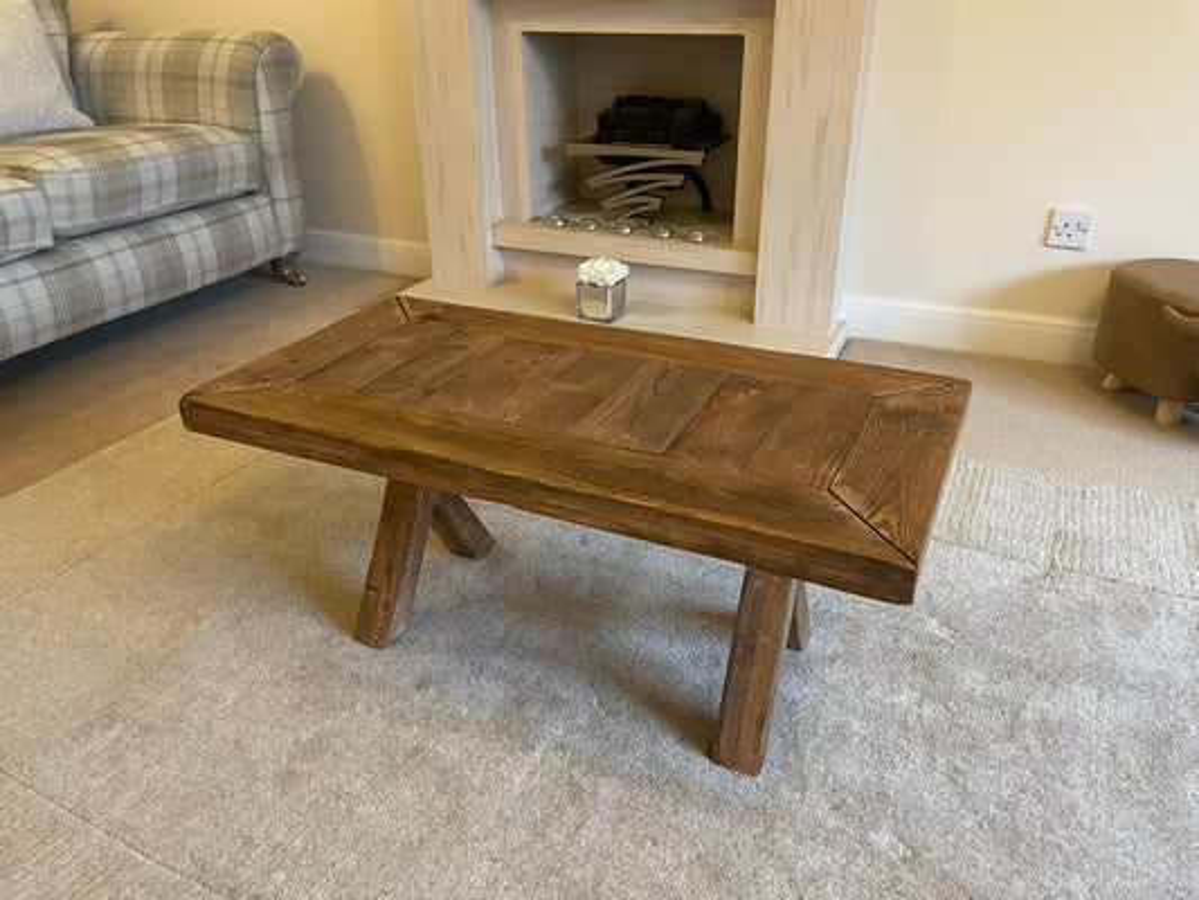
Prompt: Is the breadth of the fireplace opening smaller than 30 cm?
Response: no

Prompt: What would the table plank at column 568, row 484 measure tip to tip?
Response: 90 cm

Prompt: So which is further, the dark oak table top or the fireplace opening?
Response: the fireplace opening

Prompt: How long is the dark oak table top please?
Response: 98 cm

